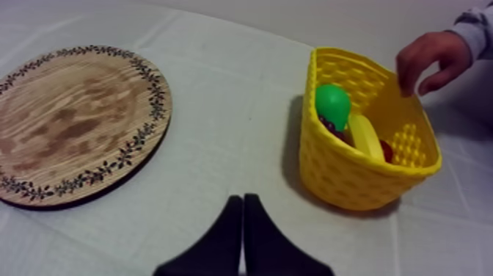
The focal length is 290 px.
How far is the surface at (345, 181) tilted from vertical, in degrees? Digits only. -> 8
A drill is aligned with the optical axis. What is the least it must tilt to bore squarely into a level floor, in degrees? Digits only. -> 45
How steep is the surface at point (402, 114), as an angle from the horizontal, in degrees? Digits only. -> 84
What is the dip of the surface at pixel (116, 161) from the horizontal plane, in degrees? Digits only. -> 8
